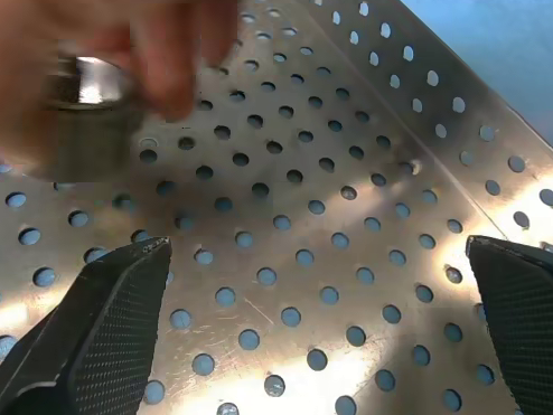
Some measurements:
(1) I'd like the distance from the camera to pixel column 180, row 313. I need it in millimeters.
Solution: 133
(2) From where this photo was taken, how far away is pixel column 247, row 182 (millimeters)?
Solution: 163
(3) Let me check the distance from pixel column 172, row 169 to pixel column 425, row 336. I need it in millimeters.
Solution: 103
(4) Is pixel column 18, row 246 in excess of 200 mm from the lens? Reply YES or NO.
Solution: NO
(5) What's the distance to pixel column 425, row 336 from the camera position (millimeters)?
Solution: 140
